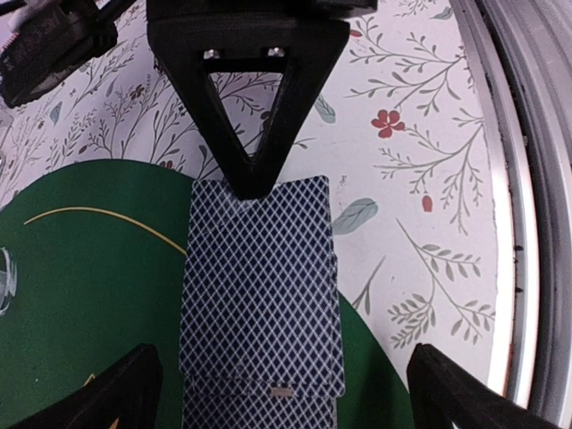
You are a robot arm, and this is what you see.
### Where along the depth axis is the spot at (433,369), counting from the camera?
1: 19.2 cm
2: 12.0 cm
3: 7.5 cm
3

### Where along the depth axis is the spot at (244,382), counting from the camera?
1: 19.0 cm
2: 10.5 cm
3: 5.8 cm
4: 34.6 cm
2

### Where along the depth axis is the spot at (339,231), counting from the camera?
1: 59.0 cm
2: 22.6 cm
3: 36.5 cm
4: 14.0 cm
4

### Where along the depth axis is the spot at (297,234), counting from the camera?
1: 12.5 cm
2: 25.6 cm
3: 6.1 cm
1

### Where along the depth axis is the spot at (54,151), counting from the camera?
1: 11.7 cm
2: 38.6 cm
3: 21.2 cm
3

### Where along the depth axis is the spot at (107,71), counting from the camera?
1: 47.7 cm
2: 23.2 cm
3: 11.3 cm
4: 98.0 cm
2

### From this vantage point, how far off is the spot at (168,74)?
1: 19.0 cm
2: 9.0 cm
2

